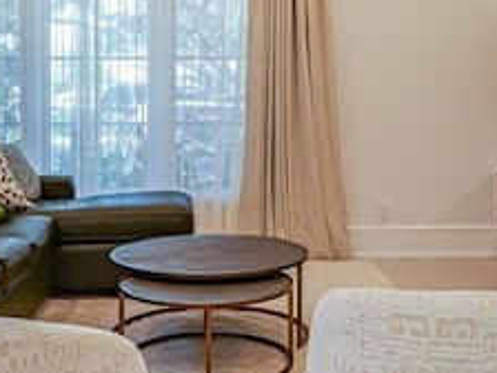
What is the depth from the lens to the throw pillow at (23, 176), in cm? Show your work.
Edges: (5, 143), (38, 200)
Actual size across the line of sight ≈ 43.7 cm
Size in pixels = sqrt((38 - 5)^2 + (200 - 143)^2) = 66 px
Focal length ≈ 760 px
Depth = focal length * actual size / size in pixels = 760 * 43.7 / 66 = 503.2 cm
